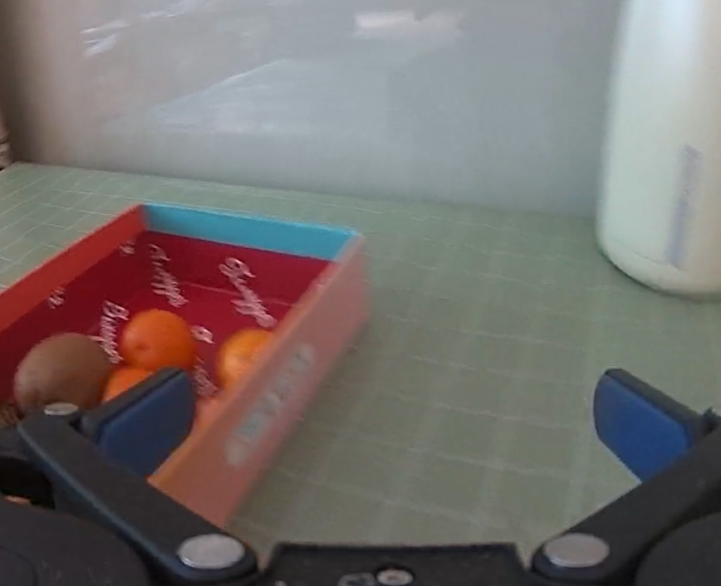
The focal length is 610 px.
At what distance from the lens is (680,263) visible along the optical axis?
0.351 m

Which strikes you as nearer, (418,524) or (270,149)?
(418,524)

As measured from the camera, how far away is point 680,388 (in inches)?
11.63

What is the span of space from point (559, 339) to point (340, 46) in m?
0.322

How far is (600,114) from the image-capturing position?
1.480ft

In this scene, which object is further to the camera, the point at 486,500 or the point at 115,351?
the point at 115,351

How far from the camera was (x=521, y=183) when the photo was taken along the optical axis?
0.505 meters

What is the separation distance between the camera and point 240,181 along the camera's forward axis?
61.9 centimetres

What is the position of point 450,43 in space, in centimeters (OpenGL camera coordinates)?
(7.2, 20.3, -47.2)

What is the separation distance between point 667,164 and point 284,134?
36.1cm

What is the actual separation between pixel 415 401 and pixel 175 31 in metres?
0.461

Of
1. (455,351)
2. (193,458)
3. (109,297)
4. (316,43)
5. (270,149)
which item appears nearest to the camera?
(193,458)

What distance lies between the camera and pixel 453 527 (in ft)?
0.792

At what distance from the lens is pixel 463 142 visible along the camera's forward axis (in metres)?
0.508

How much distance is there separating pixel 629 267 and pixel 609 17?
0.195 meters

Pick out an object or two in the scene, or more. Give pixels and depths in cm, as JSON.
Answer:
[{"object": "brown kiwi", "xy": [62, 371], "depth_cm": 27.0}, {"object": "colourful cardboard box", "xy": [295, 371], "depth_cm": 28.9}]

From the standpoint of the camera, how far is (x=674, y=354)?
1.049ft

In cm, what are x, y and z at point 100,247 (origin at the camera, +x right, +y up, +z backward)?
(-16.7, 2.6, -37.3)
